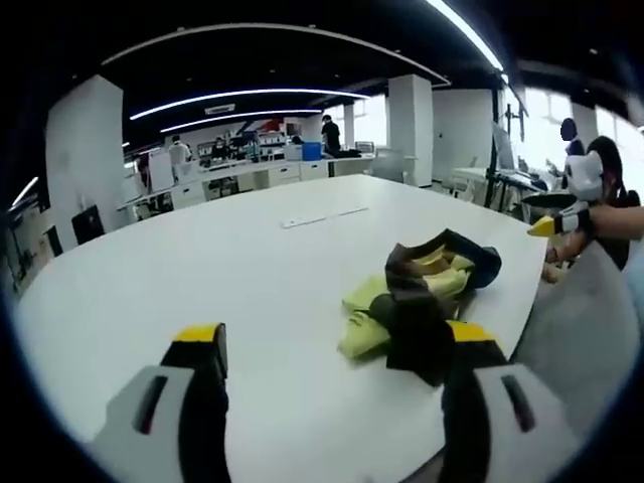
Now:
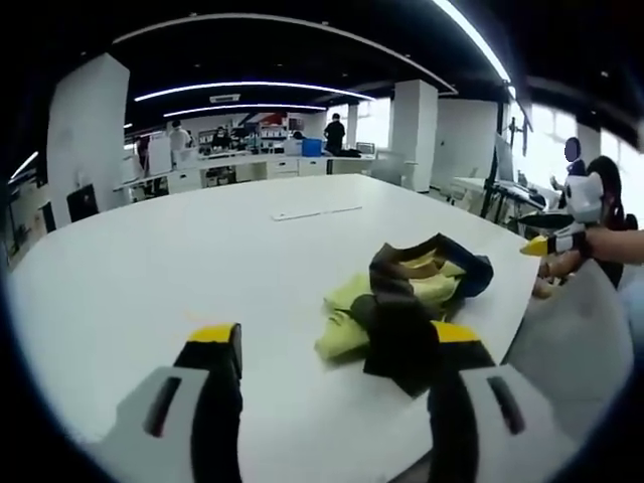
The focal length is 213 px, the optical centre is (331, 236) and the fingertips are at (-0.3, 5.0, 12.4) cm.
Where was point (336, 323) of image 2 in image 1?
[356, 323]
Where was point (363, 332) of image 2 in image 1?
[384, 330]
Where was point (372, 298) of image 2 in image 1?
[390, 297]
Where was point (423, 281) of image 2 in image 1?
[435, 276]
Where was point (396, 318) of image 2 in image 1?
[414, 315]
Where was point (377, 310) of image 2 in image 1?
[396, 308]
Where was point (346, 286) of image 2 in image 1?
[363, 287]
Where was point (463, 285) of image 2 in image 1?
[473, 277]
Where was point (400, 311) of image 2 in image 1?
[417, 307]
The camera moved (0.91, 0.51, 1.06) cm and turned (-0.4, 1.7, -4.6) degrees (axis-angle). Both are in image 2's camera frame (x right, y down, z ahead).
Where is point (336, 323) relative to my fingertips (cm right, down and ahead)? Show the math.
Same point in image 1: (356, 323)
Lens distortion: small
Corrected for the turn = (356, 323) rotated by (0.4, -1.7, 4.6) degrees = (343, 323)
Shift in x = 343 - 336 = 7 px, too small to triangulate
Depth ≈ 25.1 cm
Right of the camera ≈ 0.7 cm
Down from the camera ≈ 10.9 cm
Offset = (right, down, depth) - fingertips = (0.7, 10.9, 25.1) - (-0.3, 5.0, 12.4) = (1.0, 5.9, 12.7) cm
Between the fingers? no
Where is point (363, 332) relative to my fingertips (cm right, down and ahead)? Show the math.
Same point in image 1: (384, 330)
Lens distortion: small
Corrected for the turn = (384, 330) rotated by (0.4, -1.7, 4.6) degrees = (370, 331)
Shift in x = 370 - 363 = 7 px, too small to triangulate
Depth ≈ 21.5 cm
Right of the camera ≈ 3.6 cm
Down from the camera ≈ 10.6 cm
Offset = (right, down, depth) - fingertips = (3.6, 10.6, 21.5) - (-0.3, 5.0, 12.4) = (3.9, 5.6, 9.1) cm
Between the fingers? no
